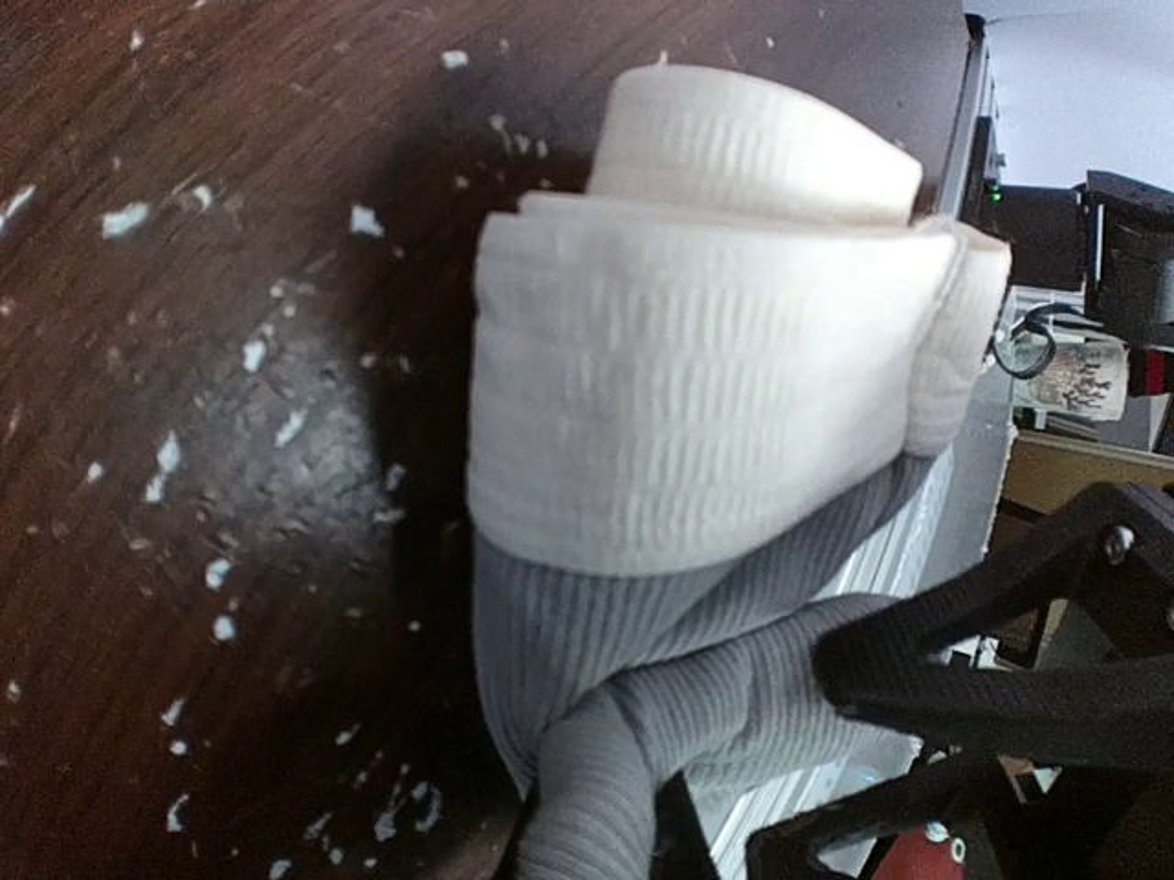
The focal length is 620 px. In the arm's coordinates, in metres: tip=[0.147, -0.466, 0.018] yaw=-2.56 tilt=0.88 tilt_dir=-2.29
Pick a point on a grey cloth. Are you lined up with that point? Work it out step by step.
Grey cloth: at (620, 682)
Where the gripper would land if it went straight down: (562, 745)
Offset right in the image ≈ -0.006 m (measured parallel to the ground, though from here the point appears right of the landing spot)
Offset up in the image ≈ 0.024 m
Image right, in the arm's axes = (cos(yaw), sin(yaw)) = (cos(-2.56), sin(-2.56)) = (-0.836, -0.549)
Image up, in the arm's axes = (-sin(yaw), cos(yaw)) = (0.549, -0.836)
Move = offset right × image right + offset up × image up = -0.006 × (-0.836, -0.549) + 0.024 × (0.549, -0.836) = (0.018, -0.017) m
Target = tip + move = (0.147, -0.466) + (0.018, -0.017) = (0.165, -0.483) m
Length of the move = √(0.018² + (-0.017)²) = 0.025 m
Lined up (within 0.02 m)? 0.025 ≥ 0.02, so no
